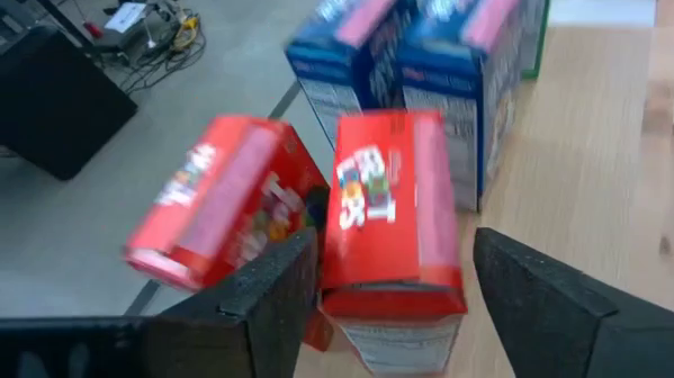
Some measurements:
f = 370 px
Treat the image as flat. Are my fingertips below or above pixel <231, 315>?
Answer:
Above
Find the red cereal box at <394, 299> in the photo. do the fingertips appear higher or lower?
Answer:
Higher
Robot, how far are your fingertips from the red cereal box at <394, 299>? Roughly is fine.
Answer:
2 cm
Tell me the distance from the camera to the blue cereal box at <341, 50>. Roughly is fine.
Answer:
17 cm
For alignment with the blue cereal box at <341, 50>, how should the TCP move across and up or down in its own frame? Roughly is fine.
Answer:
Left: 2 cm; up: 5 cm
